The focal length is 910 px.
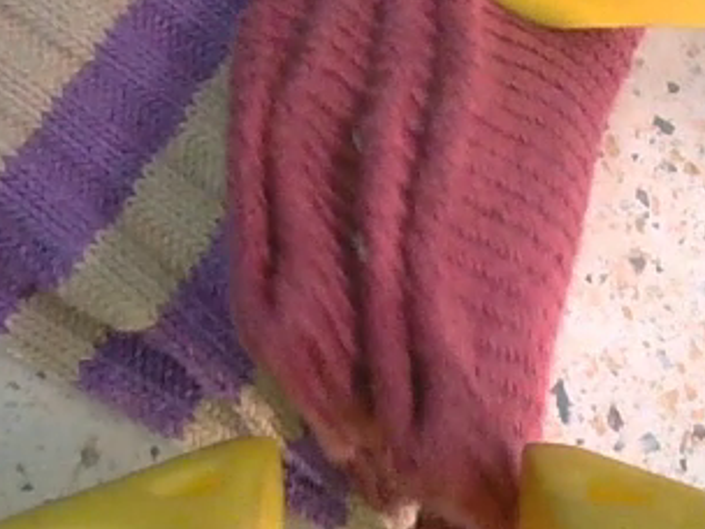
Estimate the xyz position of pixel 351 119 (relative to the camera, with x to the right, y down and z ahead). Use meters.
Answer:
(0.000, -0.016, 0.097)

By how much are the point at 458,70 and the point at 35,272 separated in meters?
0.051

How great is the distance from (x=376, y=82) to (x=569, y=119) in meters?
0.029

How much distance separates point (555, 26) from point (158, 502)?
76 millimetres

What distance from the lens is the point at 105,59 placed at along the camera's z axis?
105mm

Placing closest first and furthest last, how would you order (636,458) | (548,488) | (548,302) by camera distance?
(548,488)
(548,302)
(636,458)

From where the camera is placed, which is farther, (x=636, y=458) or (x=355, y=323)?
(x=636, y=458)

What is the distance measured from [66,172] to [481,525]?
0.058 metres

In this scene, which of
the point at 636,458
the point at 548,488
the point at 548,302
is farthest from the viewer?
the point at 636,458

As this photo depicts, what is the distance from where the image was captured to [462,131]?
0.100m

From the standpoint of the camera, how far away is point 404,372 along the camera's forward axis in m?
0.089

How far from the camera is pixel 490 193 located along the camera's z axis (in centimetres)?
10.1

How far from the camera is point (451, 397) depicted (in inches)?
3.50

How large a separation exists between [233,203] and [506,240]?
0.031 metres

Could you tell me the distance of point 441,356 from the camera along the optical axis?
0.090m

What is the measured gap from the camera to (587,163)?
11.4 centimetres

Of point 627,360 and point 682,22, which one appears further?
point 627,360

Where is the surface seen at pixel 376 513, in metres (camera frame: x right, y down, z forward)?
(0.003, 0.028, 0.106)

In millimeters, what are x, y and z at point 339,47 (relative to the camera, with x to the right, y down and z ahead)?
(-1, -24, 100)

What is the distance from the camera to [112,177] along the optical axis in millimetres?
102

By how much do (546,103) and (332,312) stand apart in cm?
4.2

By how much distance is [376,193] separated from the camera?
0.093 m
